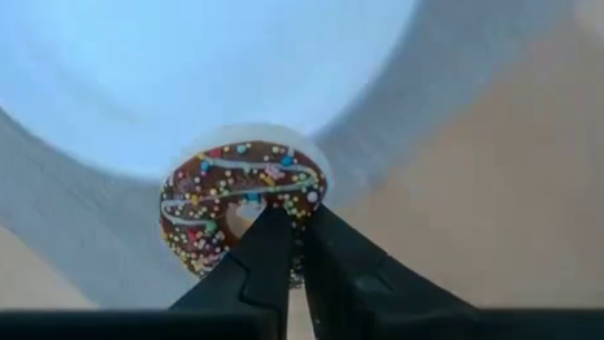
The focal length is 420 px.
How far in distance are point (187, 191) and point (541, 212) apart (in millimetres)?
150

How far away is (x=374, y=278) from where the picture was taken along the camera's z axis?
67 millimetres

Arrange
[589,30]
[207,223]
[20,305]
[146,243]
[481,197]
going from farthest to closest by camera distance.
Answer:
[20,305], [146,243], [481,197], [589,30], [207,223]

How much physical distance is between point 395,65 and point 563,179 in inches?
3.18

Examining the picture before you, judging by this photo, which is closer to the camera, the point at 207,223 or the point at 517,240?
the point at 207,223

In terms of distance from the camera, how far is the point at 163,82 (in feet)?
0.562

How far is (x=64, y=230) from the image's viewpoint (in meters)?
0.208

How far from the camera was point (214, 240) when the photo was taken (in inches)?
4.06

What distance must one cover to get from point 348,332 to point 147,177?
12.3 cm

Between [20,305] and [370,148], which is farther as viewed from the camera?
[20,305]

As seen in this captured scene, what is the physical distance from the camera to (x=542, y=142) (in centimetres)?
17.1

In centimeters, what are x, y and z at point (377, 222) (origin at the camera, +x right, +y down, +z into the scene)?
(3.3, 2.3, 19.0)

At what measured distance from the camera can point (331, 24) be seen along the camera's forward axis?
155 millimetres

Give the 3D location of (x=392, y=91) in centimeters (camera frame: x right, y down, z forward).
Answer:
(3.6, -3.1, 16.9)

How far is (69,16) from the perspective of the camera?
16.4 cm

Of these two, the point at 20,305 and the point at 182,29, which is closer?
the point at 182,29

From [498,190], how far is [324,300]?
0.393 ft

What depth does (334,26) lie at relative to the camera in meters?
0.155

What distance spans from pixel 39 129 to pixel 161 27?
65mm

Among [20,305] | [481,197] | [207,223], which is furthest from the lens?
[20,305]

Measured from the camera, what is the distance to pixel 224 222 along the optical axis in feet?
0.331

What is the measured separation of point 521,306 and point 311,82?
0.138 m

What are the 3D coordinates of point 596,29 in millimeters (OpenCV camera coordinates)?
(104, -50, 156)
